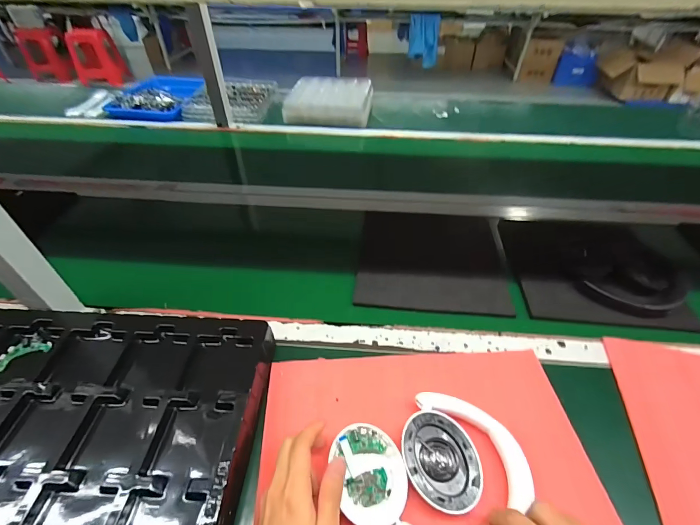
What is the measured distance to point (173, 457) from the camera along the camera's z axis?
0.369m

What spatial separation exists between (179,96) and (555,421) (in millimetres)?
1305

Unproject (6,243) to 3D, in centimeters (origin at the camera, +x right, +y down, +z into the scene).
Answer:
(-43.6, -2.5, 43.6)

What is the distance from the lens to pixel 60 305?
0.510 meters

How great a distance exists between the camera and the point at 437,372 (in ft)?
1.551

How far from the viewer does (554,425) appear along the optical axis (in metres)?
0.416

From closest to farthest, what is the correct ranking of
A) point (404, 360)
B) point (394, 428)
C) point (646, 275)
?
point (394, 428) < point (404, 360) < point (646, 275)

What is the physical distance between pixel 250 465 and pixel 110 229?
0.999m

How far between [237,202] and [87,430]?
0.883 metres

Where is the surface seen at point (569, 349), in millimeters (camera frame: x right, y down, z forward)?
(321, 127, 503)

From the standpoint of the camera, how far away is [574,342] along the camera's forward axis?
1.682 ft

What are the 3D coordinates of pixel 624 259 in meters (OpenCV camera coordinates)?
(0.450, -0.006, 0.564)

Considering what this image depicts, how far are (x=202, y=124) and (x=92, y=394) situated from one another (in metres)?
0.938

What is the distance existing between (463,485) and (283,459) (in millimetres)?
186

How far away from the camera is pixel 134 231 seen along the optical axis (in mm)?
1146

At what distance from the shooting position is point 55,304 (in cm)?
50.3

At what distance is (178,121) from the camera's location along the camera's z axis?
1.102 metres

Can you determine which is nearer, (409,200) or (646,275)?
(646,275)

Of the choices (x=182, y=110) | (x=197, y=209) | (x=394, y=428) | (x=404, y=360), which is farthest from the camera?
(x=197, y=209)

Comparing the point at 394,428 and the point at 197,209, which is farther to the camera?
the point at 197,209

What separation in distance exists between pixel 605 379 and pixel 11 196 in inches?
47.93

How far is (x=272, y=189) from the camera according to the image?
49.79 inches

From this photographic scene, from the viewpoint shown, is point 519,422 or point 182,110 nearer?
point 519,422
